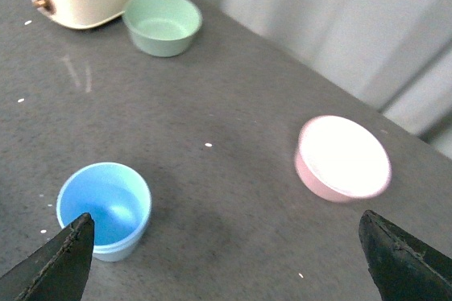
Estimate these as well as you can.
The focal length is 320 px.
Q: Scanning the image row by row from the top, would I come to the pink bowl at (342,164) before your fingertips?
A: yes
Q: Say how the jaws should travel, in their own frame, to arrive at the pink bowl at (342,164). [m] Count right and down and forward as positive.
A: [0.195, 0.178, 0.308]
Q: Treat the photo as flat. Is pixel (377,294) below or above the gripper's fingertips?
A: below
